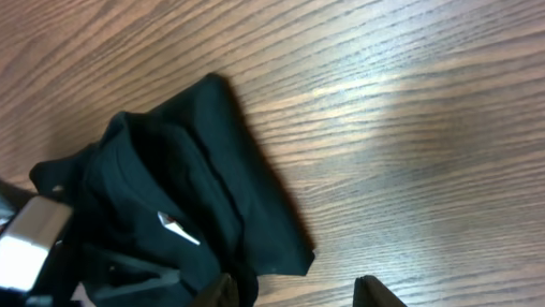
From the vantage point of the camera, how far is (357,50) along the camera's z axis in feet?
0.798

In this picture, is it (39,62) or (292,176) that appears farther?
(39,62)

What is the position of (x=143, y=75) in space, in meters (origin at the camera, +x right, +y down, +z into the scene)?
(-0.112, -0.067, 0.311)

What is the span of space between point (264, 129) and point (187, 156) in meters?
0.064

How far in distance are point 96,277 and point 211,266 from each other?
98mm

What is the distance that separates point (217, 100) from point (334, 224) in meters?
0.136

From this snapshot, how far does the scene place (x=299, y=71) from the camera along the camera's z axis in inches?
10.30

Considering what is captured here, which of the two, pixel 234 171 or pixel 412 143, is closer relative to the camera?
pixel 412 143

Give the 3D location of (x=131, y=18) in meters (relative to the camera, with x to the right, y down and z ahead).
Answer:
(-0.117, -0.112, 0.301)

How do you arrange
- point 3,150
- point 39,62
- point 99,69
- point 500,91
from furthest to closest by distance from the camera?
1. point 3,150
2. point 39,62
3. point 99,69
4. point 500,91

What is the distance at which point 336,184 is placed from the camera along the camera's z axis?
0.273 metres

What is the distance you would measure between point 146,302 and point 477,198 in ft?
0.938

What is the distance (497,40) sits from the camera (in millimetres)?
212

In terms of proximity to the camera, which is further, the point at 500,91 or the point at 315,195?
the point at 315,195

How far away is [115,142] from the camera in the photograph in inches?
10.39

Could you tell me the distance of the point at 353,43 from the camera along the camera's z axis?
0.243 m

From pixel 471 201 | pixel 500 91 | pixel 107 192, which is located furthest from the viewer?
pixel 107 192

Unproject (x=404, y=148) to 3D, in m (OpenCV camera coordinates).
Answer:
(0.097, -0.003, 0.248)

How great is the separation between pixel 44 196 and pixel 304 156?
17.7 centimetres

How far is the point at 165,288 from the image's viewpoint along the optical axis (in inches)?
11.81

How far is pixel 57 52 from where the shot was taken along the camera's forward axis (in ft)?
1.110

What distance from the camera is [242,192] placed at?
10.76 inches

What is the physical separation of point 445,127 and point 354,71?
74 millimetres
